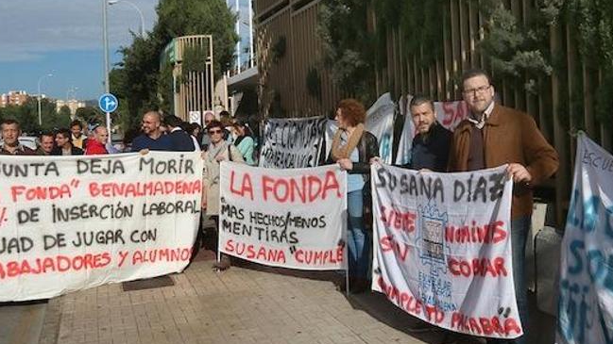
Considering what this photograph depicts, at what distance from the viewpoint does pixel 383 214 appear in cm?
584

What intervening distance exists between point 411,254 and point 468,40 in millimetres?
2703

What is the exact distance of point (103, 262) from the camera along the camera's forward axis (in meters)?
7.80

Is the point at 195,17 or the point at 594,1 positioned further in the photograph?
the point at 195,17

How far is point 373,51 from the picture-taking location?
9705 mm

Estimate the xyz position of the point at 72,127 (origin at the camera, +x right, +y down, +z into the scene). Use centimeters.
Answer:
(-388, -74, 1312)

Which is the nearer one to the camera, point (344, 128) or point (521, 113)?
point (521, 113)

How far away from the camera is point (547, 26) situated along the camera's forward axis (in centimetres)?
580

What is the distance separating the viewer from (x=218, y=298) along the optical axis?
7249mm

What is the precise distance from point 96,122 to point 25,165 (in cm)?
971

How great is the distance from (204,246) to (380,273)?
4.46m

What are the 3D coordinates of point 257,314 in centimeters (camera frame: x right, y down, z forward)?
(-41, 121, 659)

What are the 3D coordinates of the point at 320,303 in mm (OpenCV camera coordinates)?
(125, 1152, 6822)

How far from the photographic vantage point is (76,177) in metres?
7.66

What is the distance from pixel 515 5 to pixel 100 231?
4452 millimetres

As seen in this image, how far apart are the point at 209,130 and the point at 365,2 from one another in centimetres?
261

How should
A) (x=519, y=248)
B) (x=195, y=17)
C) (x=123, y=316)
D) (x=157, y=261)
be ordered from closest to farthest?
(x=519, y=248)
(x=123, y=316)
(x=157, y=261)
(x=195, y=17)

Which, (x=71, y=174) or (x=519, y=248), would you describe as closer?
(x=519, y=248)

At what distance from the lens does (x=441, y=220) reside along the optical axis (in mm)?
5045

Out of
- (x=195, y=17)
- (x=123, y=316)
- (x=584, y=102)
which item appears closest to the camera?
(x=584, y=102)

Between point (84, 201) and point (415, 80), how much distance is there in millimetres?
3729

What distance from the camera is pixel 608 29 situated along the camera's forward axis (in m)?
4.83

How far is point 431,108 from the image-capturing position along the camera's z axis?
18.5ft
